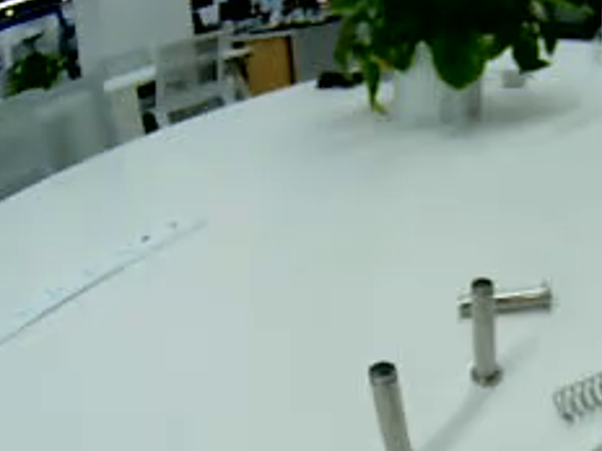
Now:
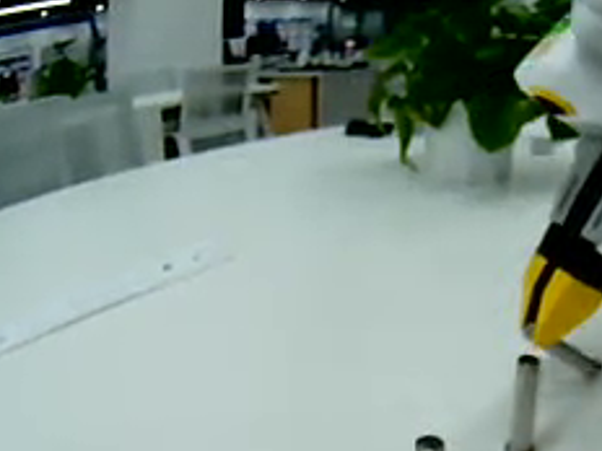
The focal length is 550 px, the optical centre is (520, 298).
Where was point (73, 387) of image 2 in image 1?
[64, 364]
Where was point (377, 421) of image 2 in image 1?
[347, 358]
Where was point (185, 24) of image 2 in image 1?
[152, 1]
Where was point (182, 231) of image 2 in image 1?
[160, 202]
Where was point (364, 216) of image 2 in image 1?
[335, 165]
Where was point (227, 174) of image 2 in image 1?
[206, 140]
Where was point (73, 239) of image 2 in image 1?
[57, 226]
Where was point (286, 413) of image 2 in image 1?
[261, 360]
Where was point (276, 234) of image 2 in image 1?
[250, 193]
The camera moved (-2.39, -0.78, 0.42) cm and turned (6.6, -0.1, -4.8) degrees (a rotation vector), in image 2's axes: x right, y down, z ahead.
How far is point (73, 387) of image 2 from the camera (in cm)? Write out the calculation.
Match in image 1: (64, 364)
Lens distortion: too large to triangulate
Depth ≈ 28.3 cm
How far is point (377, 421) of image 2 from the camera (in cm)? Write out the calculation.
Match in image 1: (347, 358)
Lens distortion: too large to triangulate
Depth ≈ 30.3 cm
